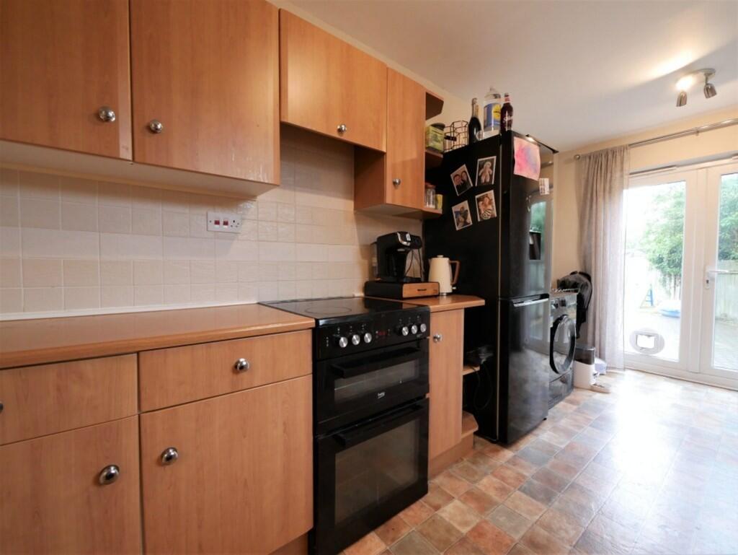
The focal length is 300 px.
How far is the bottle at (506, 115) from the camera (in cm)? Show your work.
Endpoints: (507, 93), (505, 132)
Real span ≈ 23.4 cm
Span in the image = √((507 − 505)² + (132 − 93)²) = 39 px
Depth = focal length × real span / span in the image = 300 × 23.4 / 39 = 180.0 cm
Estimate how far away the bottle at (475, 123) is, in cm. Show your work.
Endpoints: (473, 97), (475, 142)
Real span ≈ 29.1 cm
Span in the image = √((475 − 473)² + (142 − 97)²) = 45 px
Depth = focal length × real span / span in the image = 300 × 29.1 / 45 = 194.0 cm
